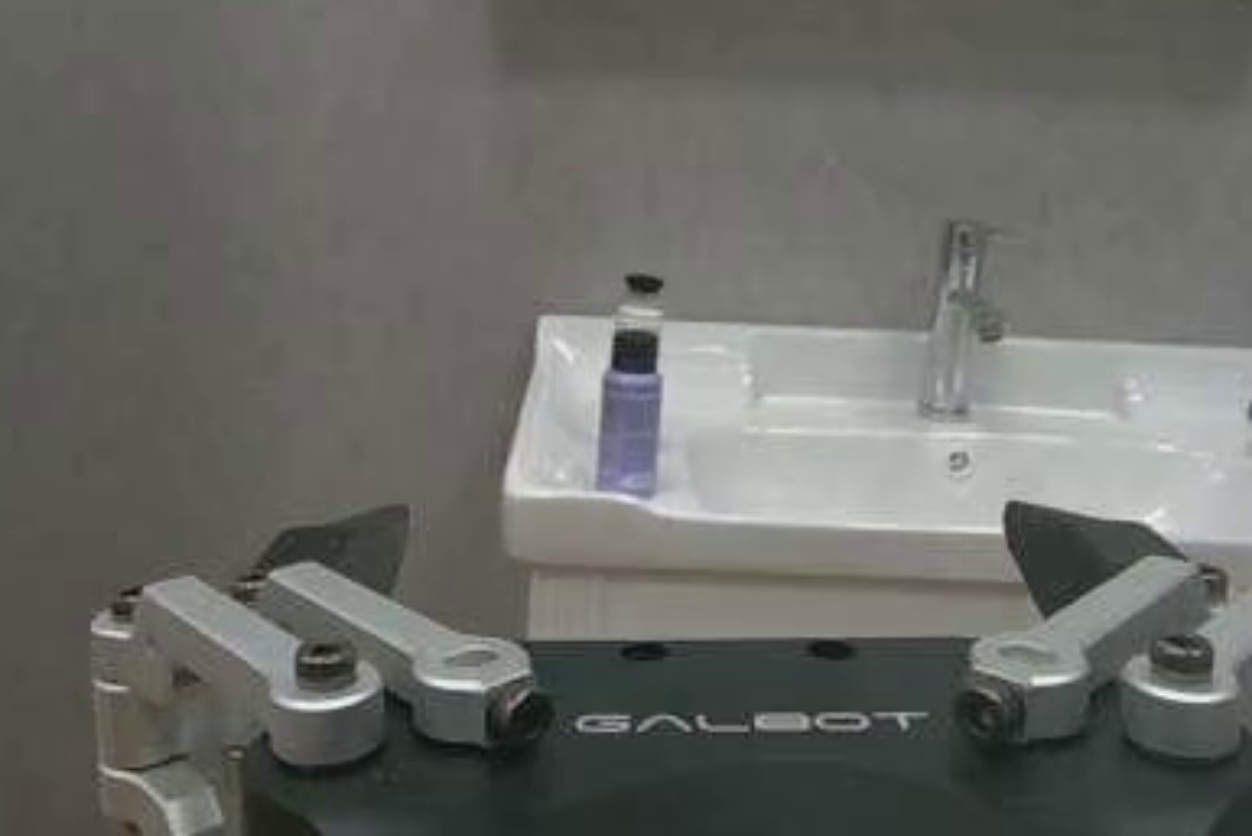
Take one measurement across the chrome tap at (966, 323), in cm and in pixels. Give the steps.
Real size ≈ 18.6 cm
Edges: (955, 417), (979, 223)
Size in the image = √((979 − 955)² + (417 − 223)²) = 195 px
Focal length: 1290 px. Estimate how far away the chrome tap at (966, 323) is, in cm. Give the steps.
Distance = focal length × real size / size in the image = 1290 × 18.6 / 195 = 123.0 cm
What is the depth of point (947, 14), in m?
1.228
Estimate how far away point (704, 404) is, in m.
1.186
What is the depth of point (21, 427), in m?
1.252
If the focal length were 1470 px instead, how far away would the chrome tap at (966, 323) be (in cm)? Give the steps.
Distance = focal length × real size / size in the image = 1470 × 18.6 / 195 = 140.2 cm
